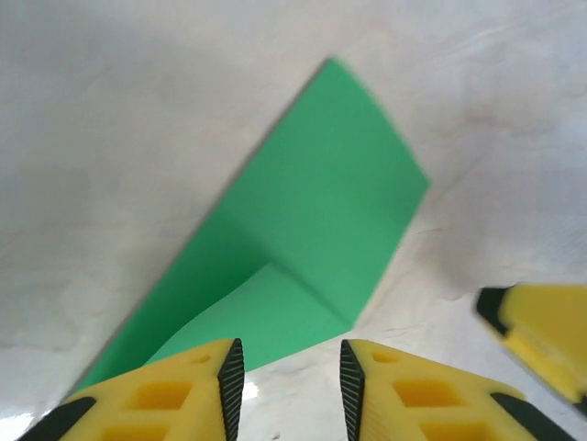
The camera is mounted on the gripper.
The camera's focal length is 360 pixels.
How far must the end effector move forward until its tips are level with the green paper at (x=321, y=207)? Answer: 9.5 centimetres
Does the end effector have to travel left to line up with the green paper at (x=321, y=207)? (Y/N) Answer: N
